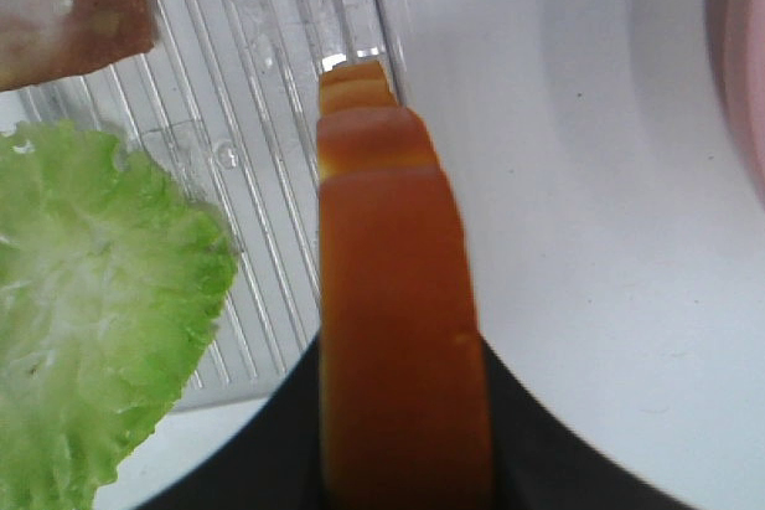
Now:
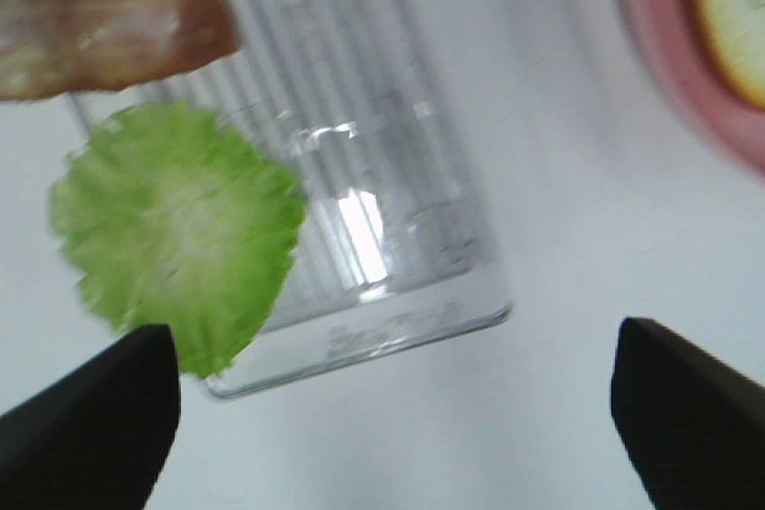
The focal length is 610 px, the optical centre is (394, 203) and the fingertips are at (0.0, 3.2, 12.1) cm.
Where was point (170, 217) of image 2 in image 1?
[37, 289]
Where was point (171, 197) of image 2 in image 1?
[41, 260]
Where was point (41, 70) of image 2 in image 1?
out of view
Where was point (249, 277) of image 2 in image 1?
[154, 353]
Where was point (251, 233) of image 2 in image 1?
[158, 298]
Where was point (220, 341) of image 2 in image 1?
[99, 449]
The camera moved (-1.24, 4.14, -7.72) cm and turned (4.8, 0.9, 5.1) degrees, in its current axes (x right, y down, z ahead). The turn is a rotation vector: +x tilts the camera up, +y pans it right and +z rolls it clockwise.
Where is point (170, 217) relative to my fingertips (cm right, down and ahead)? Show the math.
Match in image 1: (37, 289)
Lens distortion: small
Without the rotation = (37, 289) rotated by (-4.8, -0.9, -5.1) degrees = (29, 376)
Shift in y = 376 - 217 = 159 px
Pixels from centre = 376 - 203 = 173 px
Depth = (focal length * move down - pixels from centre * move ahead) / shift = (610 * 4.14 - 173 * (-7.72)) / 159 = (2525.4 - (-1335.56)) / 159 = 3860.96 / 159 = 24.3 cm
Right of the camera = (x - centre x) * depth / focal length = (170 - 394) * 24.3 / 610 = -8.9 cm
Down from the camera = (y - centre y) * depth / focal length = (217 - 203) * 24.3 / 610 = 0.6 cm
Offset = (right, down, depth) - fingertips = (-8.9, 0.6, 24.3) - (0.0, 3.2, 12.1) = (-8.9, -2.6, 12.2) cm
If I closed now, would that point be between the fingertips? no
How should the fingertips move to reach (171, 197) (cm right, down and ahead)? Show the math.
Match in image 1: (41, 260)
Lens distortion: small
Without the rotation = (41, 260) rotated by (-4.8, -0.9, -5.1) degrees = (32, 345)
Shift in y = 345 - 197 = 148 px
Pixels from centre = 345 - 203 = 142 px
Depth = (focal length * move down - pixels from centre * move ahead) / shift = (610 * 4.14 - 142 * (-7.72)) / 148 = (2525.4 - (-1096.24)) / 148 = 3621.64 / 148 = 24.5 cm
Right of the camera = (x - centre x) * depth / focal length = (171 - 394) * 24.5 / 610 = -9.0 cm
Down from the camera = (y - centre y) * depth / focal length = (197 - 203) * 24.5 / 610 = -0.2 cm
Offset = (right, down, depth) - fingertips = (-9.0, -0.2, 24.5) - (0.0, 3.2, 12.1) = (-9.0, -3.4, 12.4) cm
If I closed now, would that point be between the fingertips? no
